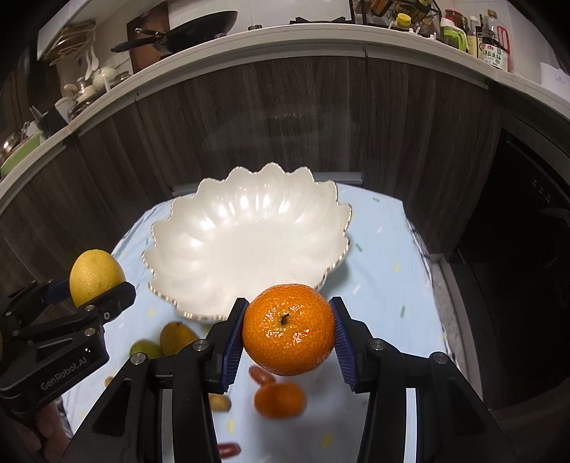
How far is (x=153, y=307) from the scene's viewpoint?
265 millimetres

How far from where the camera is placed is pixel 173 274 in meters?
0.271

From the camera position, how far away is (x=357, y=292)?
0.253 m

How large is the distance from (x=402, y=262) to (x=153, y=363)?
0.952 feet

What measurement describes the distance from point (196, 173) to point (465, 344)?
104.8 cm

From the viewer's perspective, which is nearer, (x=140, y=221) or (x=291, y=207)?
(x=291, y=207)

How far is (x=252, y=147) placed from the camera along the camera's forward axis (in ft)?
1.670

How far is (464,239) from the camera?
1.904ft

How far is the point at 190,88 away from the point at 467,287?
1.007 m

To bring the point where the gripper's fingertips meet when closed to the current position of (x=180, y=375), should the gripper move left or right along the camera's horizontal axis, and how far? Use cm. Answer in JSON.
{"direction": "left", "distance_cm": 3.6}

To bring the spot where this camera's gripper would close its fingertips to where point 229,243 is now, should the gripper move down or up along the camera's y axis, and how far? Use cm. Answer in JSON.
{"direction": "up", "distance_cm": 3.9}

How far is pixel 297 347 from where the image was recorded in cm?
8.3

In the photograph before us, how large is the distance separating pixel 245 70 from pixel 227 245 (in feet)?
1.255

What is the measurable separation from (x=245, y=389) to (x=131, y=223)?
2.816 ft

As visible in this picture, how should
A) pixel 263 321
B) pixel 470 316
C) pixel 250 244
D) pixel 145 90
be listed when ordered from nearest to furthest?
pixel 263 321 < pixel 250 244 < pixel 145 90 < pixel 470 316

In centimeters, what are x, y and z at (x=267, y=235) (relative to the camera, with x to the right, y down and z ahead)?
(-3.2, -1.5, 33.5)

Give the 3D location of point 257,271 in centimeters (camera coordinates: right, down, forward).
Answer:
(-4.2, 3.5, 29.2)

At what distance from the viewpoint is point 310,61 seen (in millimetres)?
338

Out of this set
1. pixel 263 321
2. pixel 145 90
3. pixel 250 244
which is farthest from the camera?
pixel 145 90

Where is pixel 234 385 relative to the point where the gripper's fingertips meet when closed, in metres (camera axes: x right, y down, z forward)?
(-0.058, 0.111, 0.063)

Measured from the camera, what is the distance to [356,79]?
14.09 inches

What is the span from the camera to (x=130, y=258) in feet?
1.102

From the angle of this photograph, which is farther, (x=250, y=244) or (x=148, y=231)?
(x=148, y=231)

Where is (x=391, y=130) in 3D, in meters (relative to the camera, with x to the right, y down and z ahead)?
(0.247, -0.275, 0.435)

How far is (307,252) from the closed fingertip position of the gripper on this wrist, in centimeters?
17.4

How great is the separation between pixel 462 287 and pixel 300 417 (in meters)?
0.737

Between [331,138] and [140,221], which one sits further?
[331,138]
